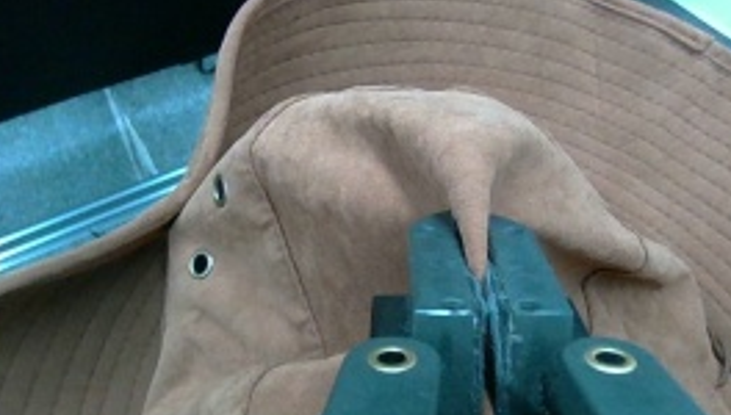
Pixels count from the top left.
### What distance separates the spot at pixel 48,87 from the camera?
approx. 1.27m

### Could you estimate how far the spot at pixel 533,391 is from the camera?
approx. 0.08m

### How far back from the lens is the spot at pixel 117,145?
approx. 1.48m

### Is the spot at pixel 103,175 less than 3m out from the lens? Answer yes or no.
yes

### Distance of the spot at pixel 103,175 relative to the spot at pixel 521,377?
approx. 1.48m

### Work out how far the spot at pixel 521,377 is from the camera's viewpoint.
approx. 0.08m

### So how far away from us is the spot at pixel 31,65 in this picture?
approx. 1.22m

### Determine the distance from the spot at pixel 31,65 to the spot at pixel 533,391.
approx. 1.36m

